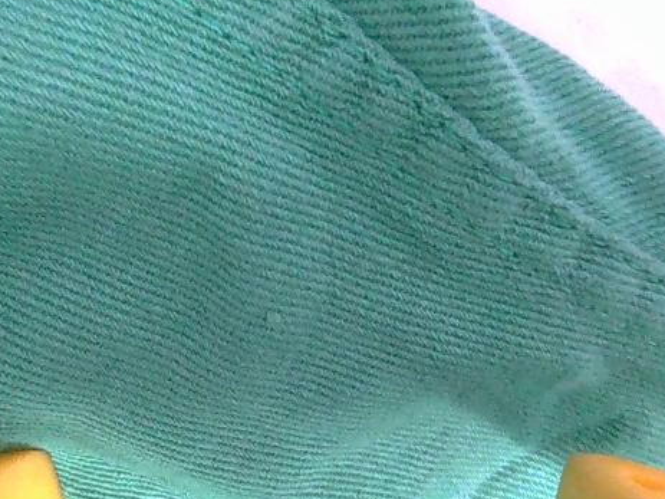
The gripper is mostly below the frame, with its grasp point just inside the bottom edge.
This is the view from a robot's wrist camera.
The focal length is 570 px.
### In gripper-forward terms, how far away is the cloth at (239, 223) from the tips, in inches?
0.3

